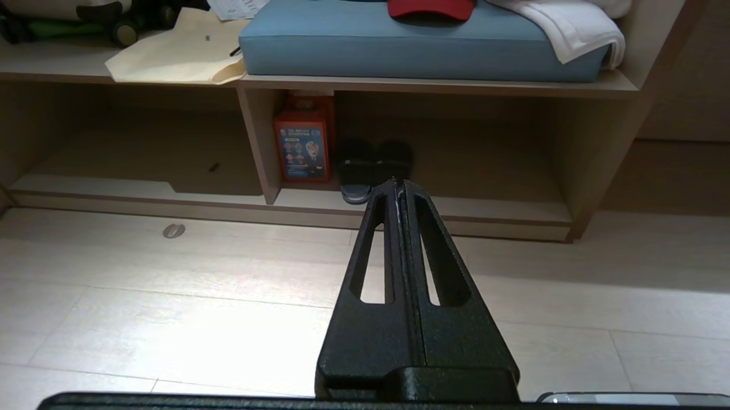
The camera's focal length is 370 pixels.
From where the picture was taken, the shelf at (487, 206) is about 98.9 centimeters away.
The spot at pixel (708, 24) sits 106.3 centimeters from the camera.
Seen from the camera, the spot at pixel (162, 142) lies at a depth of 123.5 centimeters.
